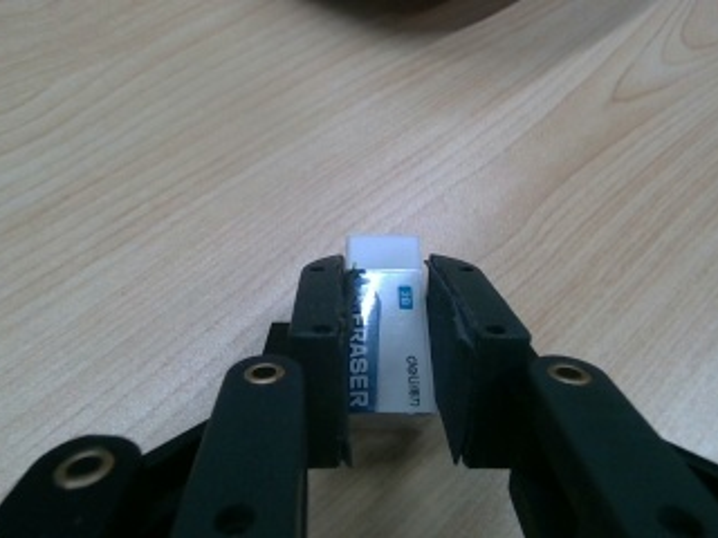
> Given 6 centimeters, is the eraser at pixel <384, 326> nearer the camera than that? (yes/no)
No
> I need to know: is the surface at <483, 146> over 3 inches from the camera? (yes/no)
Yes
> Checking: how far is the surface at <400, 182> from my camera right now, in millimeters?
142 millimeters
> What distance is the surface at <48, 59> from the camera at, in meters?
0.167 meters
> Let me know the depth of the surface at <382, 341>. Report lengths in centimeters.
9.4 centimeters
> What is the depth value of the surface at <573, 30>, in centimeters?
18.4 centimeters
